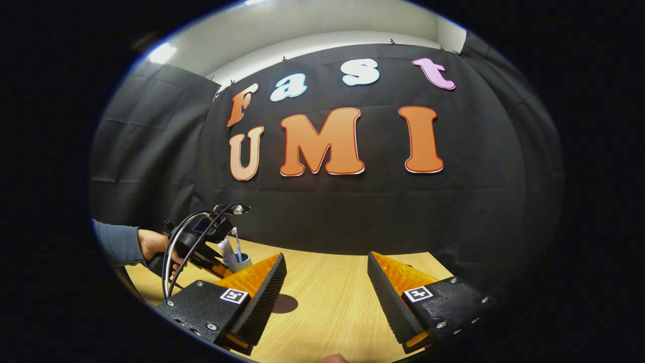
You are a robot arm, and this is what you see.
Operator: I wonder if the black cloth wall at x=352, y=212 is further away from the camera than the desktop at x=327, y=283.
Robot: Yep
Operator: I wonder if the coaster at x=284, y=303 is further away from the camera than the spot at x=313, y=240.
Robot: Nope
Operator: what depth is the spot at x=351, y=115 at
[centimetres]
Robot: It's 54.2 centimetres away.
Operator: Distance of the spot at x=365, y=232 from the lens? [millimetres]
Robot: 554 millimetres, roughly.
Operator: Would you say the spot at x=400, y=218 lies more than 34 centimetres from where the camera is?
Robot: Yep
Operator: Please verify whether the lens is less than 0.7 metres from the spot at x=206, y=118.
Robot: Nope
